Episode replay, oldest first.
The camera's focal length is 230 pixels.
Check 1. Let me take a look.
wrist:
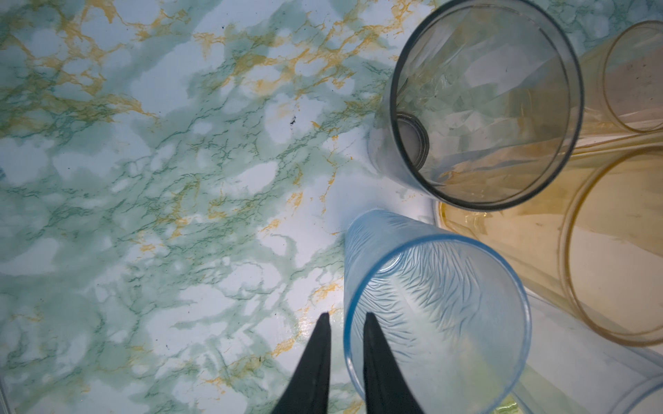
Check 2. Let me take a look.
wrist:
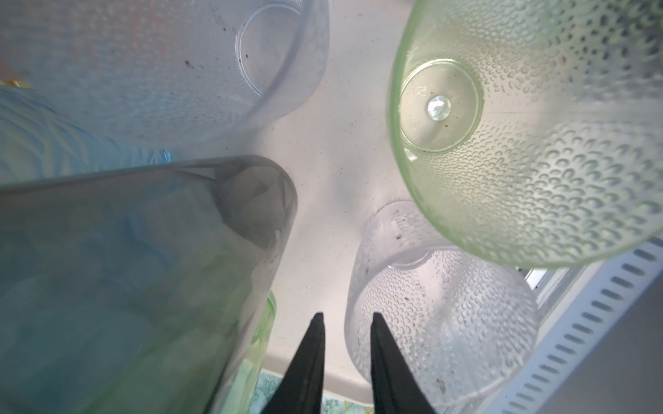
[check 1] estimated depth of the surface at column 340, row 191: 9.2 inches
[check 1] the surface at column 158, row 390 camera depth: 9.2 inches
